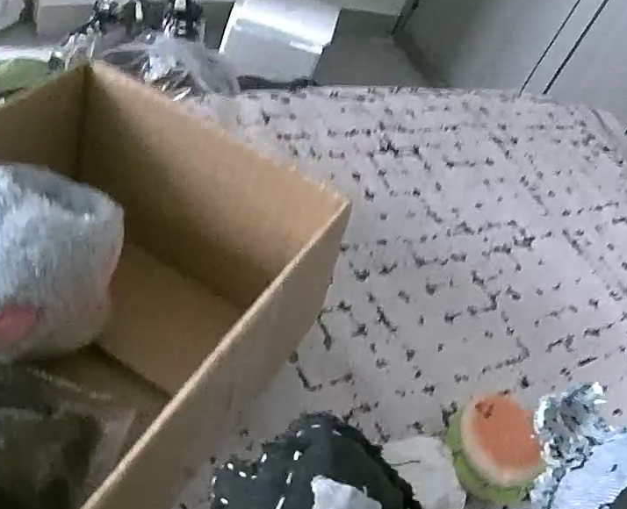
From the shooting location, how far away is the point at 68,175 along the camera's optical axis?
0.327 metres

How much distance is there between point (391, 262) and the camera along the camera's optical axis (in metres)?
0.395

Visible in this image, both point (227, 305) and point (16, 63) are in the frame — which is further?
point (16, 63)

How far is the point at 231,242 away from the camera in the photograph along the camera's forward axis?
1.018ft

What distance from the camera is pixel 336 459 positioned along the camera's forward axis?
0.432 feet

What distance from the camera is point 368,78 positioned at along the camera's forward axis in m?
1.487

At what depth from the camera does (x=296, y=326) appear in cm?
28.1

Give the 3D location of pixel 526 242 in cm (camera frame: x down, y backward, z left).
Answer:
(-1.2, -45.3, -15.2)

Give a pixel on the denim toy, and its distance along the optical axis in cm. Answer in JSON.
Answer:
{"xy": [587, 485], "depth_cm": 17.3}

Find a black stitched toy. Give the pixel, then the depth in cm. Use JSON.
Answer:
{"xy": [313, 484], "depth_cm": 12.7}

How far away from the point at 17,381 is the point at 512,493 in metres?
0.225

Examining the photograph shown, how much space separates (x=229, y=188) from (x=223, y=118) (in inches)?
5.91

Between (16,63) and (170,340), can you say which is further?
(16,63)

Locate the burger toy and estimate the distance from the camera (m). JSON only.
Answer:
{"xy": [493, 447], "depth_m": 0.285}

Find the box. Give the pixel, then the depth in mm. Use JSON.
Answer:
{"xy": [218, 354], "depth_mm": 197}

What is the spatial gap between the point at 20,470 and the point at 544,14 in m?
1.356

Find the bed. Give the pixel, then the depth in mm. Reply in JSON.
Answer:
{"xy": [534, 249], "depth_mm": 450}

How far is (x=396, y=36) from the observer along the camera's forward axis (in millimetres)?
1659

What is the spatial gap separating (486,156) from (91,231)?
35.0 centimetres

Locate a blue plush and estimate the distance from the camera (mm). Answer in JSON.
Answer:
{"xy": [23, 266], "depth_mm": 220}

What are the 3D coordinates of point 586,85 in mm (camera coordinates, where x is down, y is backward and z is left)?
(-360, -1212, -541)

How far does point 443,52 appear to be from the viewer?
1542 millimetres
